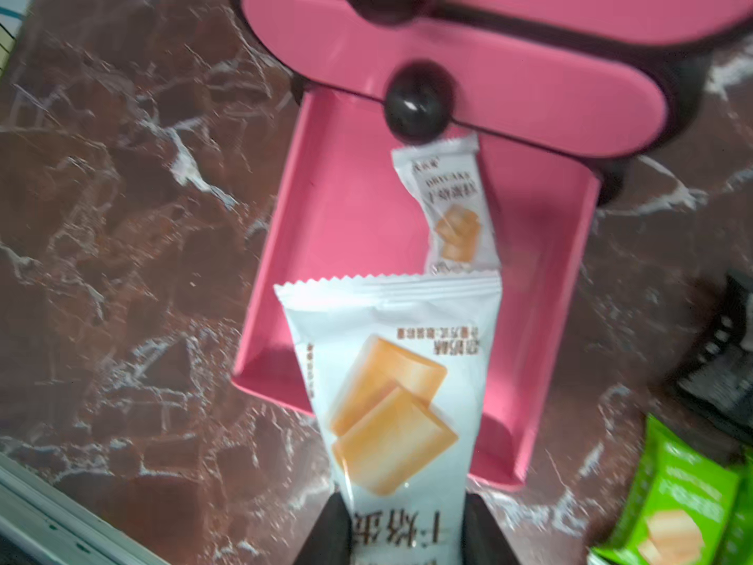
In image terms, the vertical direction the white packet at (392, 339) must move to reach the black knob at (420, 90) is up.
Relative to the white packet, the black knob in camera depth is farther.
